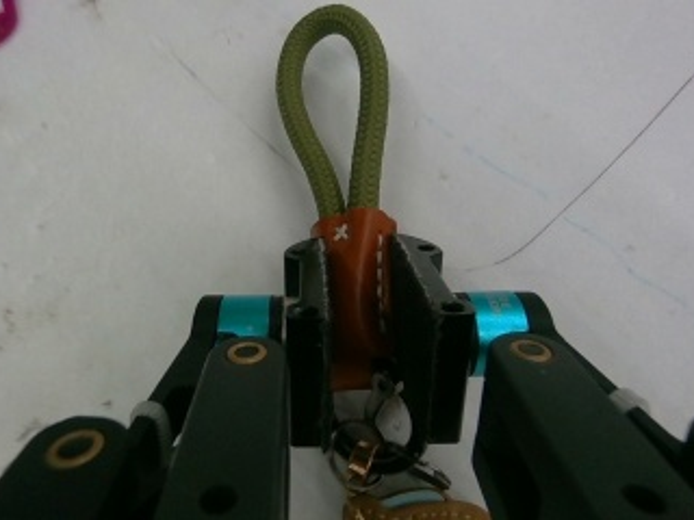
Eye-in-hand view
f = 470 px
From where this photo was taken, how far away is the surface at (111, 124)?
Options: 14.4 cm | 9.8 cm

14.4 cm

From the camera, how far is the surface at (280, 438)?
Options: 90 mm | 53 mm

53 mm

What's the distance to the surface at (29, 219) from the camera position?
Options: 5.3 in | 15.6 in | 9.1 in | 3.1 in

5.3 in

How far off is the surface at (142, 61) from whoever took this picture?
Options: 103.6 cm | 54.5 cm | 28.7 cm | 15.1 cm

15.1 cm

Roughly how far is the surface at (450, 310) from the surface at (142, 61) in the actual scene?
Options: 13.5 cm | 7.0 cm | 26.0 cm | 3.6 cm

13.5 cm

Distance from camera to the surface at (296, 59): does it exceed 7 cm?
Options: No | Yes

Yes

